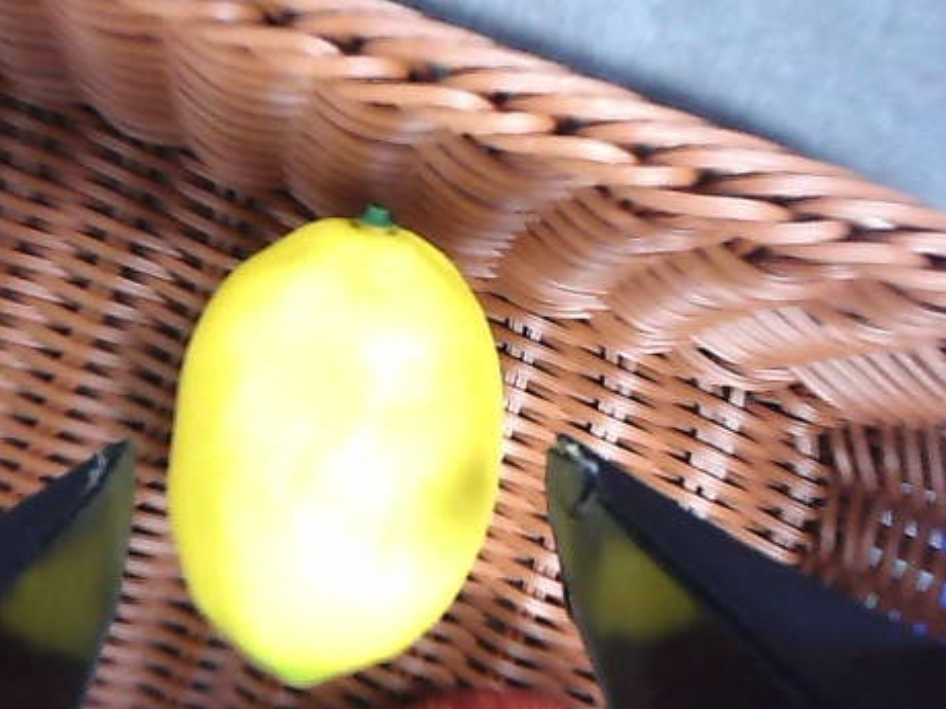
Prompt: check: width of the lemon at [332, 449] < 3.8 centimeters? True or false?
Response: False

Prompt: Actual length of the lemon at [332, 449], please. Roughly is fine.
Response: 8 centimeters

